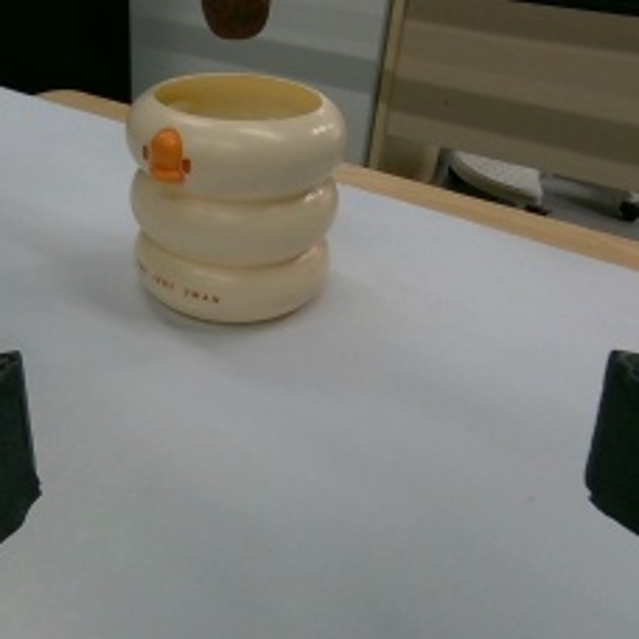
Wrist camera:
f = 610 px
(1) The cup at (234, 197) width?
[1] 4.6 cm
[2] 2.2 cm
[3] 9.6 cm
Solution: 3
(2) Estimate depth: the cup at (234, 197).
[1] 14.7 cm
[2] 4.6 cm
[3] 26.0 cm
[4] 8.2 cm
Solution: 3
